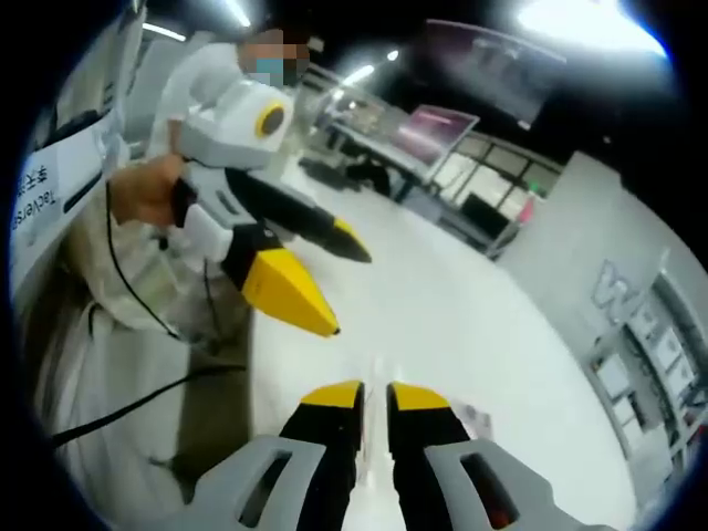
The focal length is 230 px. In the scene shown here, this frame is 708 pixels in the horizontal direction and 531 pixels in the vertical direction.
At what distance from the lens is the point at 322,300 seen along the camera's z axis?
0.11 metres

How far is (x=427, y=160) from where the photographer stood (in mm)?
623

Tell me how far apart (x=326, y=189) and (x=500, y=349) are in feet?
1.45

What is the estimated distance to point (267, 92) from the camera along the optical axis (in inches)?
4.50

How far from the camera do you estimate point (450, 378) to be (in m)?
0.21

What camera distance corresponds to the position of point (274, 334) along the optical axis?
0.15 meters

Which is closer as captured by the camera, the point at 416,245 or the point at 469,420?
the point at 469,420

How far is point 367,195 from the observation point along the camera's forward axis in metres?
0.61

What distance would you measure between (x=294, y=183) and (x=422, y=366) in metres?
0.36

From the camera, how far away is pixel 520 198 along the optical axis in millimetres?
2898

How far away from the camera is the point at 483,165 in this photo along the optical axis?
11.689ft

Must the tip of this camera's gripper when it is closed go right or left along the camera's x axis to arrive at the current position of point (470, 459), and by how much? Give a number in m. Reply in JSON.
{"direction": "right", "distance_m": 0.019}

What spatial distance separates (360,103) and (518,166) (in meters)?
3.23

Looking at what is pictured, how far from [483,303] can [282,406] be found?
45.2 centimetres

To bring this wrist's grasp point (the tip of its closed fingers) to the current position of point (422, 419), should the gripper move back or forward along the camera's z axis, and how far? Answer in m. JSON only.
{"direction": "back", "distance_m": 0.055}

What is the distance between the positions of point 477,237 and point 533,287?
36.01 inches

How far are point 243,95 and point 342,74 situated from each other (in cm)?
504.4

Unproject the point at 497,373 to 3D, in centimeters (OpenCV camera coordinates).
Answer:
(17.7, 13.5, 26.5)

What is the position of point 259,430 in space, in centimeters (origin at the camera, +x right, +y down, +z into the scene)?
(-5.6, 8.1, 9.2)

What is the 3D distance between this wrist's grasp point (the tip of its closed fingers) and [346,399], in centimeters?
4.7

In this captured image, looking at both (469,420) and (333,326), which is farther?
(469,420)

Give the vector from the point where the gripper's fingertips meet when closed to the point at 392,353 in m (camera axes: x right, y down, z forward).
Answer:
(0.010, 0.014, 0.069)

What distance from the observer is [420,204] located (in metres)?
2.41

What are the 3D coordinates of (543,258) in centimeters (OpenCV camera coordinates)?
(202.9, -18.8, 214.9)

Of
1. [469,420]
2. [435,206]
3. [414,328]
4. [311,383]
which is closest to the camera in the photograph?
[311,383]

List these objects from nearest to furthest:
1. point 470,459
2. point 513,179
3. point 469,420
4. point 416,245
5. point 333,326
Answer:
point 470,459 → point 333,326 → point 469,420 → point 416,245 → point 513,179

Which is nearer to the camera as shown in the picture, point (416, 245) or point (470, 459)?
point (470, 459)
